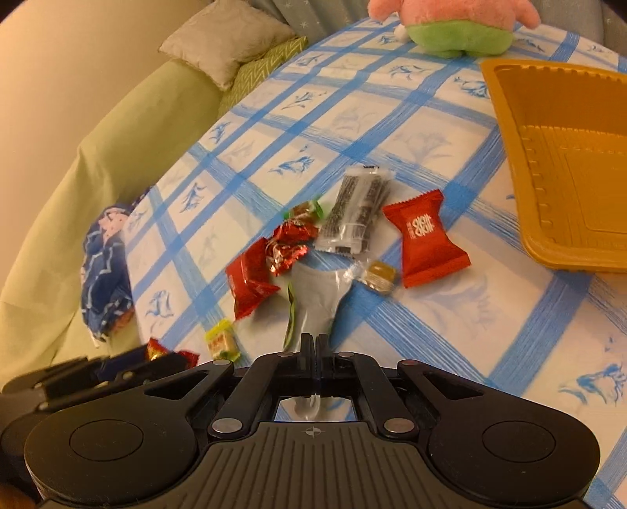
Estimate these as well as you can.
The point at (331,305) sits 21.4 cm from the camera.
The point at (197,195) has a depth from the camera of 38.7 cm.
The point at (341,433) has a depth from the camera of 5.6 cm.
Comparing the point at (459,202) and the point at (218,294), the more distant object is the point at (218,294).
